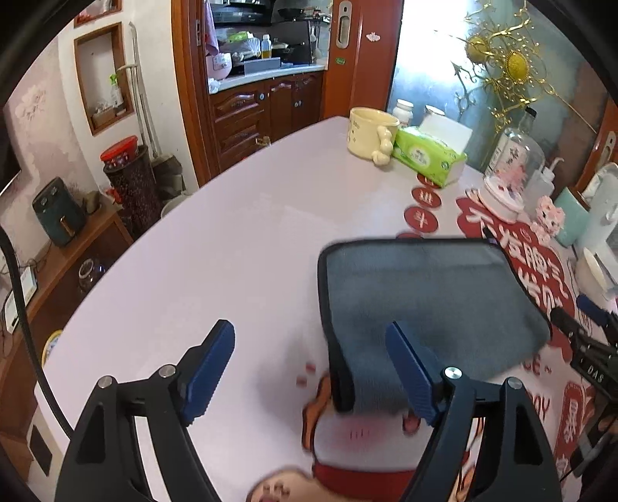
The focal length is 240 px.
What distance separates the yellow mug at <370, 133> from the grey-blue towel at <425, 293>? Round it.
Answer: 0.29 m
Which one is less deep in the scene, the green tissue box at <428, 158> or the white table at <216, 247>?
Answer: the white table
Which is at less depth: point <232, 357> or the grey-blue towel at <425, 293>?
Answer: point <232, 357>
